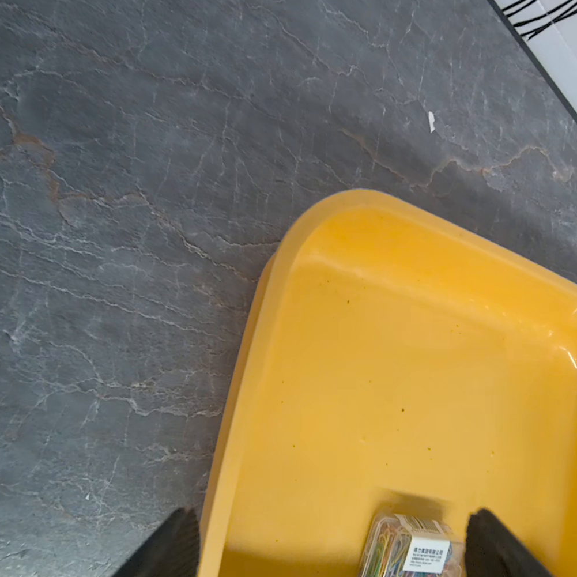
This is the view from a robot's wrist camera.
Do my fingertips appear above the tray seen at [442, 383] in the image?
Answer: No.
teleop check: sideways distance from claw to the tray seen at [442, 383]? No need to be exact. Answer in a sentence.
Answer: To line the gripper up with the tray seen at [442, 383], it needs to move 3 in to the right.
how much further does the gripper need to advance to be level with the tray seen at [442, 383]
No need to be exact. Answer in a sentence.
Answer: Measured along the approach axis, the fingertips are short of the tray seen at [442, 383] by 7 in.
